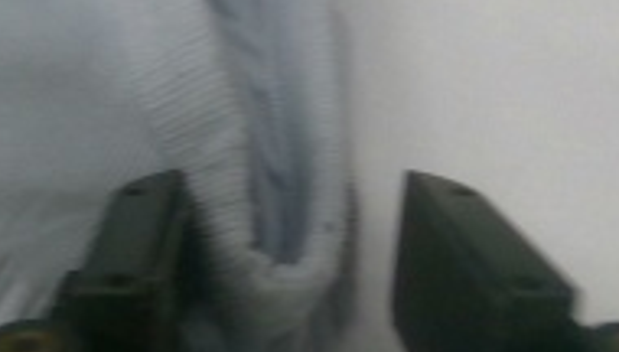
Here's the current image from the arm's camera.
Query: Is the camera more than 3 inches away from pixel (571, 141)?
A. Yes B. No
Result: A
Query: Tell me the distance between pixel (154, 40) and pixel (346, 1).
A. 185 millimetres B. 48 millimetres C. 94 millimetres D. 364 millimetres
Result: C
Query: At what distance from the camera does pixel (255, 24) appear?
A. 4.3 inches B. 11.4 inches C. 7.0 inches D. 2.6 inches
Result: C
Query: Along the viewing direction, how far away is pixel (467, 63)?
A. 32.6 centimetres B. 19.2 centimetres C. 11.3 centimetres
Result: B
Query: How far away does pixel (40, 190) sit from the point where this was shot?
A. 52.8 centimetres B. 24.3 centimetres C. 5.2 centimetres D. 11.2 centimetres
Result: D
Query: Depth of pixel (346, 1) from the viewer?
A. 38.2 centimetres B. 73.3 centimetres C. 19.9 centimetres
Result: C
